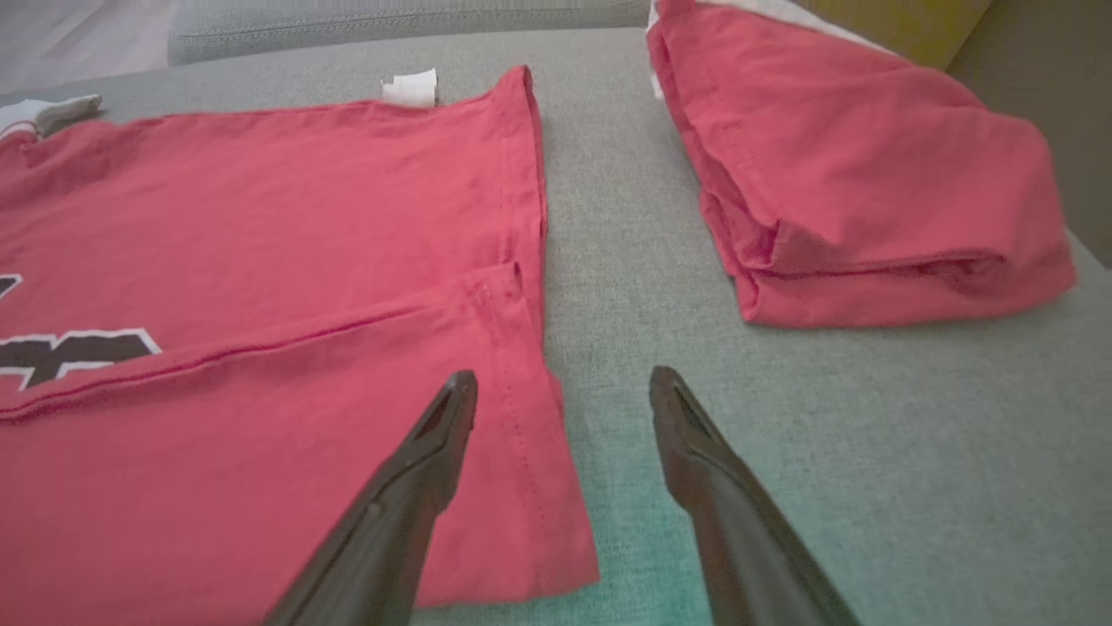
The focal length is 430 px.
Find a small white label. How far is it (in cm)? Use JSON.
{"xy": [410, 89], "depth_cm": 23.7}
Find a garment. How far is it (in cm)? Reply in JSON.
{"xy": [261, 218], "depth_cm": 17.9}
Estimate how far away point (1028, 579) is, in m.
0.121
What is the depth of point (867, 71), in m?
0.182
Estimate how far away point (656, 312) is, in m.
0.161
